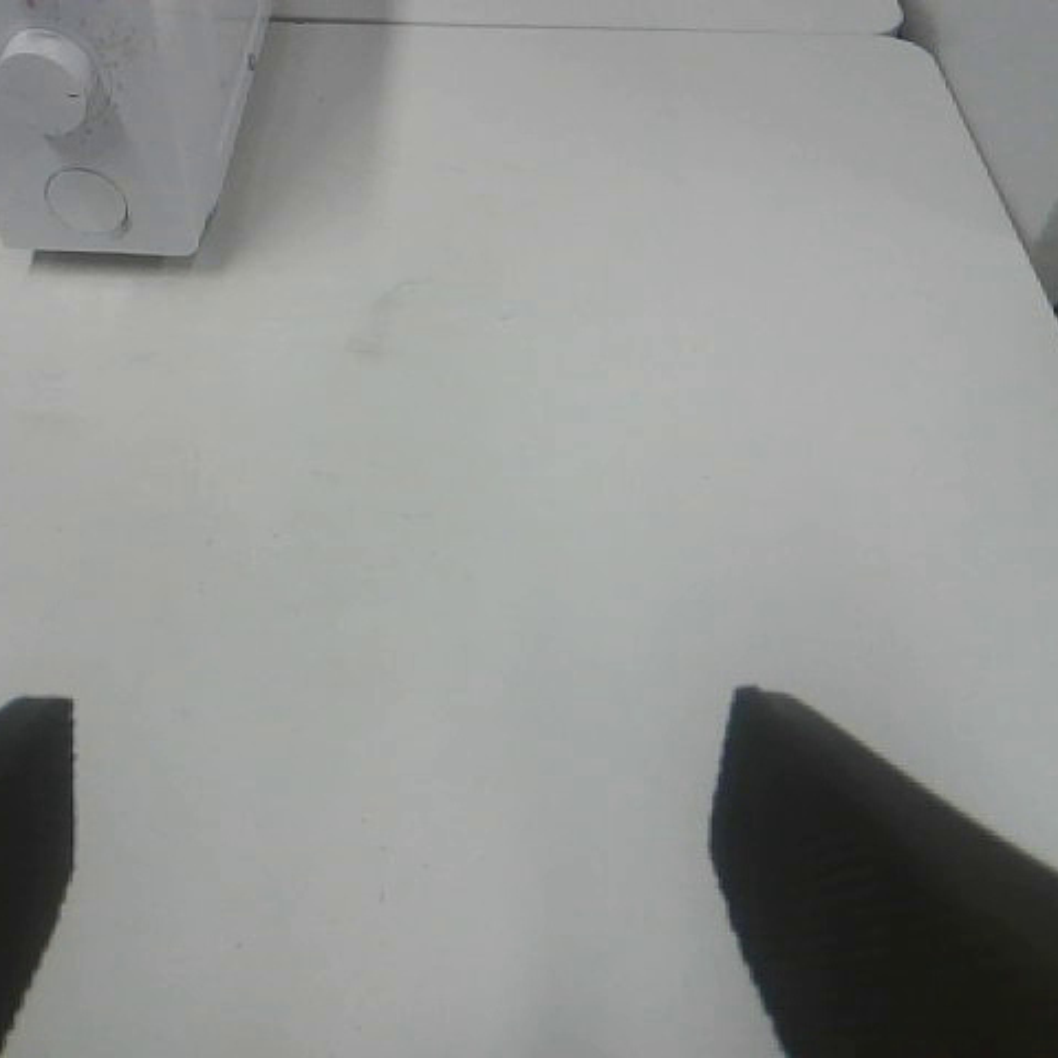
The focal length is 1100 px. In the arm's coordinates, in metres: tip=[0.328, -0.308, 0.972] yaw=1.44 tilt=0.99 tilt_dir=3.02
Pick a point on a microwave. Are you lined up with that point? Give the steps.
Microwave: pixel (100, 113)
Going straight down, the gripper lands: below the picture
Error right in the picture ≈ -0.120 m
Error up in the picture ≈ 0.353 m
Picture right, in the arm's axes = (cos(yaw), sin(yaw)) = (cos(1.44), sin(1.44)) = (0.130, 0.991)
Picture up, in the arm's axes = (-sin(yaw), cos(yaw)) = (-0.991, 0.130)
Move = error right × picture right + error up × picture up = -0.120 × (0.130, 0.991) + 0.353 × (-0.991, 0.130) = (-0.365, -0.073) m
Goal = tip + move = (0.328, -0.308) + (-0.365, -0.073) = (-0.037, -0.381) m
Length of the move = √((-0.365)² + (-0.073)²) = 0.372 m
Lined up (within 0.02 m)? 0.372 ≥ 0.02, so no
